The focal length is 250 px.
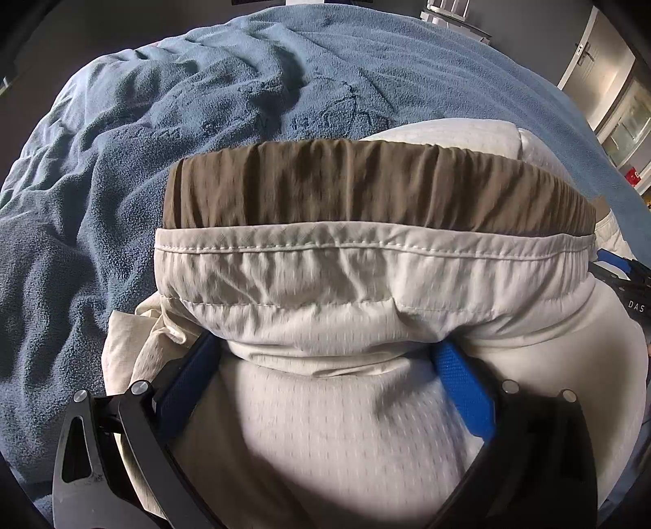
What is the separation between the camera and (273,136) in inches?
7.79

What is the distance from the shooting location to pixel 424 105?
0.231 meters

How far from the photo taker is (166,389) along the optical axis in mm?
63

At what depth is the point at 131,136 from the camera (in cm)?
17.0

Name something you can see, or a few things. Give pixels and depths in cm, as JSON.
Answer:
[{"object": "white trousers", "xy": [325, 427], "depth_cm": 8.2}, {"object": "blue blanket", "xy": [121, 162], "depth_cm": 16.2}, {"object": "waistband", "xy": [366, 265], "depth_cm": 7.6}]

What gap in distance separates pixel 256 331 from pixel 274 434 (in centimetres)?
4.3

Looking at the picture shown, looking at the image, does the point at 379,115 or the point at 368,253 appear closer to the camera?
the point at 368,253

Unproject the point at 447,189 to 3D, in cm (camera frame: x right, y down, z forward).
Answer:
(3.8, -2.5, 7.0)

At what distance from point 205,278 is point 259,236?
25 mm

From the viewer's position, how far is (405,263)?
74 millimetres

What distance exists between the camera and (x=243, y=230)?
0.248ft

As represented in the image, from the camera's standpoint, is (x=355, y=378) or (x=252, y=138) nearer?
(x=355, y=378)

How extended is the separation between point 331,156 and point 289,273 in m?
0.039

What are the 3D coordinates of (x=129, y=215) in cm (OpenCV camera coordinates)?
(-15.6, -4.1, 15.1)

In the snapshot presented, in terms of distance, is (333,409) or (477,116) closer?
(333,409)

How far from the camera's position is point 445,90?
241mm

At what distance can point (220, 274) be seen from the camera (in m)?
0.079

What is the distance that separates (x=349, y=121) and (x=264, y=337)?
20.3cm
